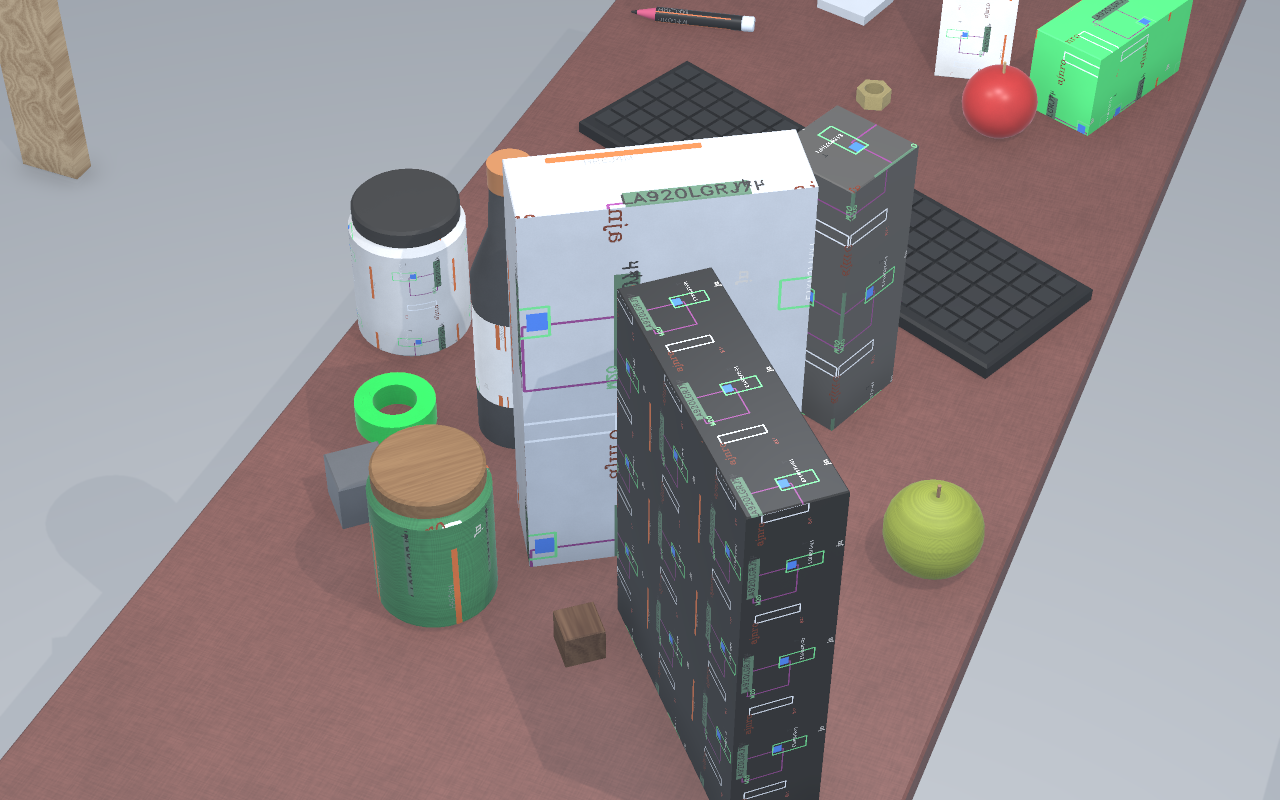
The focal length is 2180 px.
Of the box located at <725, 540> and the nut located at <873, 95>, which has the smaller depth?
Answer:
the box
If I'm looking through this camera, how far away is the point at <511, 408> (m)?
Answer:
1.53 m
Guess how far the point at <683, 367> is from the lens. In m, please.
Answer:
1.21 m
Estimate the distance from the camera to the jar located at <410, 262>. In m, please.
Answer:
1.56 m
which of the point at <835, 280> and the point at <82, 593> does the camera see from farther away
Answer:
the point at <82, 593>
